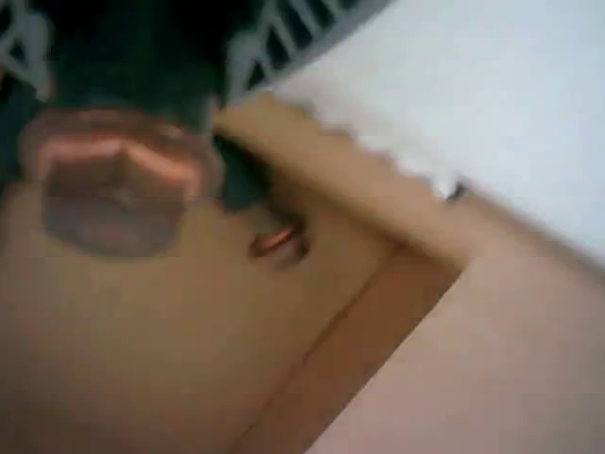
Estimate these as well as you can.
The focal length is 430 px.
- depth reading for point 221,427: 26cm.
